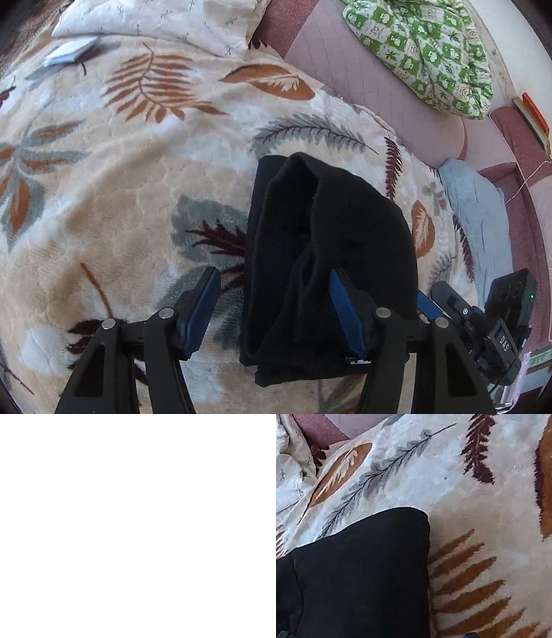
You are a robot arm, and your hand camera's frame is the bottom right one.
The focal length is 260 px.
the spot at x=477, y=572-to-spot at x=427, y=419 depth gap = 6.9 inches.
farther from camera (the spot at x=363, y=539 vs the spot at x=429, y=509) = The spot at x=429, y=509.
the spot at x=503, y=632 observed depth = 5.3 inches.
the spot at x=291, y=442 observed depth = 19.2 inches.
